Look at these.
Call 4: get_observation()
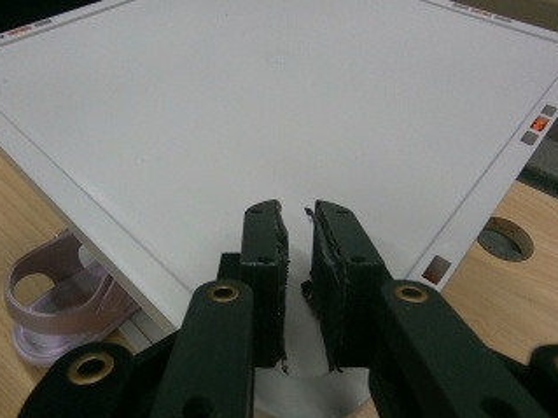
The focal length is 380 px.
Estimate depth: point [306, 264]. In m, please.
~0.097 meters
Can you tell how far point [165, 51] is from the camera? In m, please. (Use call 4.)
~0.194 meters
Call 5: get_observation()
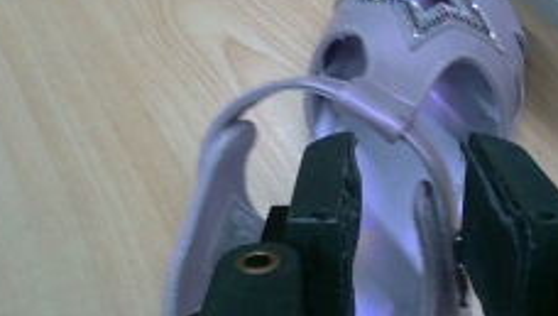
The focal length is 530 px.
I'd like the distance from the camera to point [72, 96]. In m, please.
~0.217 meters
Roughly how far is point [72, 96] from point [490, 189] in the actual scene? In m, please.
~0.177 meters
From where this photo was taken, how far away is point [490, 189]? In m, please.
~0.083 meters
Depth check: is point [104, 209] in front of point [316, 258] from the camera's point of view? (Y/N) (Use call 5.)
N
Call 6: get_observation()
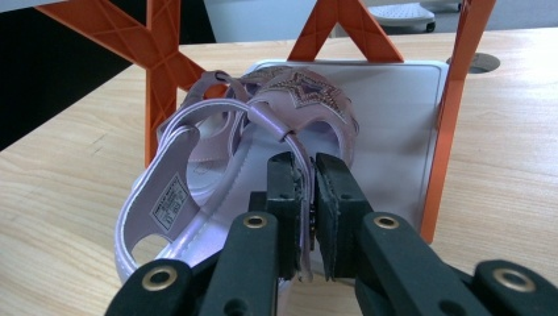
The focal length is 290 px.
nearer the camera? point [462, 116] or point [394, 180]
Point [394, 180]
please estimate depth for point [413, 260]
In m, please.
~0.057 meters
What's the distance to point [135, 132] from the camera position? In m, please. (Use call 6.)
~0.349 meters
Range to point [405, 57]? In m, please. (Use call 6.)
~0.348 meters
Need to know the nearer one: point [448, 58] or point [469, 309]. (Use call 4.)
Point [448, 58]
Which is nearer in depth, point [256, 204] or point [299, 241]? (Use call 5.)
Point [299, 241]
